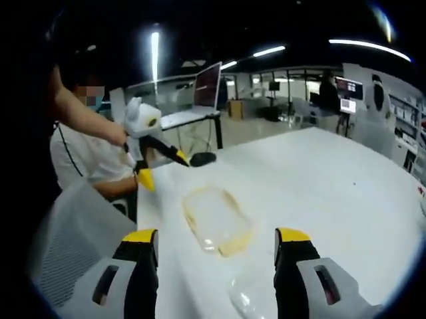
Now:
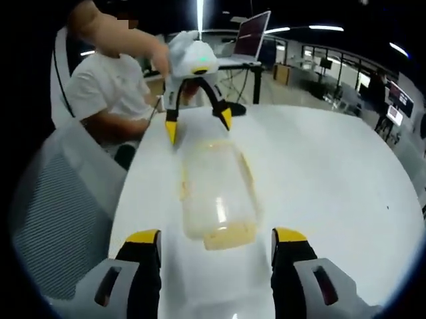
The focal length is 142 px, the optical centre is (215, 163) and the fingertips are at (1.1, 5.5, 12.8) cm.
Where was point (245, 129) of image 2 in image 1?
[220, 171]
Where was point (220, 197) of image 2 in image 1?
[218, 222]
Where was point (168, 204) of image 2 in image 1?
[183, 236]
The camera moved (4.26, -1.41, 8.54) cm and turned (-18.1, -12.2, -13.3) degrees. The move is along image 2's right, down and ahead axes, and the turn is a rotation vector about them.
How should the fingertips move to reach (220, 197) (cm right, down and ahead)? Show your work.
Match in image 1: (218, 222)
Lens distortion: too large to triangulate
Depth by eye ~ 20.4 cm
Right of the camera = (x - centre x) * depth / focal length = (220 - 215) * 20.4 / 142 = 0.7 cm
Down from the camera = (y - centre y) * depth / focal length = (197 - 163) * 20.4 / 142 = 4.9 cm
Offset = (right, down, depth) - fingertips = (0.7, 4.9, 20.4) - (1.1, 5.5, 12.8) = (-0.4, -0.6, 7.6) cm
If I closed now, would that point be between the fingertips? no
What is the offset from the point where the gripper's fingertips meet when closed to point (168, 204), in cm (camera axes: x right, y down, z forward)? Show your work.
Match in image 1: (183, 236)
Lens distortion: too large to triangulate
Depth by eye ~ 19.8 cm
Right of the camera ~ -6.9 cm
Down from the camera ~ 6.1 cm
Offset = (right, down, depth) - fingertips = (-6.9, 6.1, 19.8) - (1.1, 5.5, 12.8) = (-8.0, 0.6, 7.0) cm
If I closed now, would that point be between the fingertips? no
